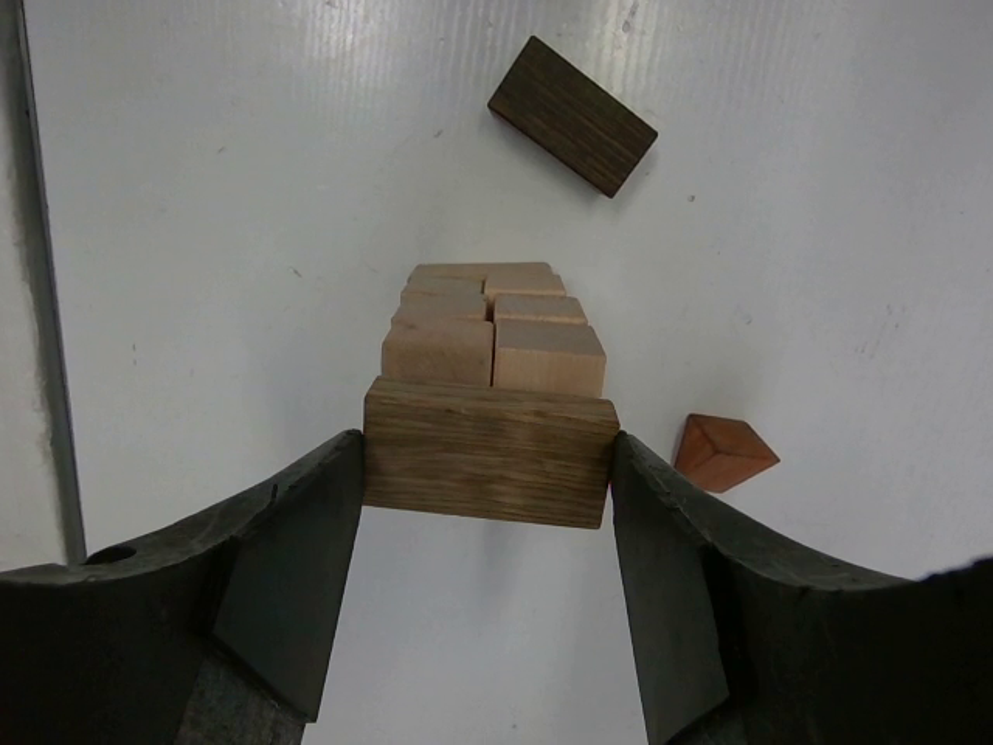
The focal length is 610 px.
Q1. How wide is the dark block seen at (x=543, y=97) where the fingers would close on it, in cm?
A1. 2.9 centimeters

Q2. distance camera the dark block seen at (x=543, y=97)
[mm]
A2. 226 millimeters

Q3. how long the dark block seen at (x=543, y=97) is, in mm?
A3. 59 millimeters

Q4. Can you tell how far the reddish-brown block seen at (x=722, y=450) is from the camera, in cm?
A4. 26.6 centimeters

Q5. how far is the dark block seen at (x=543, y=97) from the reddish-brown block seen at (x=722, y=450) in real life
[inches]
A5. 6.4 inches

